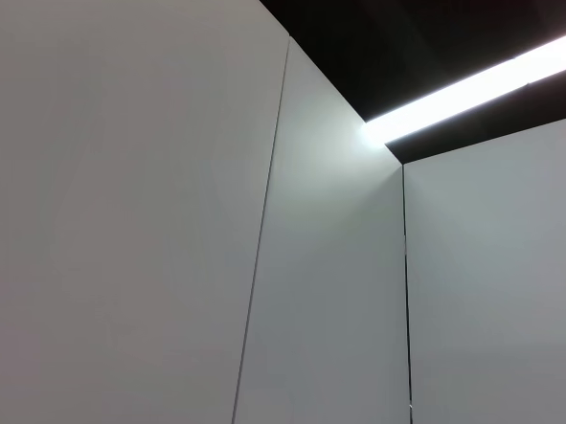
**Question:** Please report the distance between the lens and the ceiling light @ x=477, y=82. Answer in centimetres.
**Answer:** 274.2 centimetres

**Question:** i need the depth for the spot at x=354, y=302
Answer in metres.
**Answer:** 0.900 metres

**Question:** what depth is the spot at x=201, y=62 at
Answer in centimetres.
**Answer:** 75.8 centimetres

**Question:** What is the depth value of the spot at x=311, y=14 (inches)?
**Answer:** 115.3 inches

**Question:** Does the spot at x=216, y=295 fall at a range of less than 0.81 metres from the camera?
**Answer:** yes

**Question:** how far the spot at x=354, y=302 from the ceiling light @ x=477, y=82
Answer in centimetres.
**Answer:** 213.9 centimetres

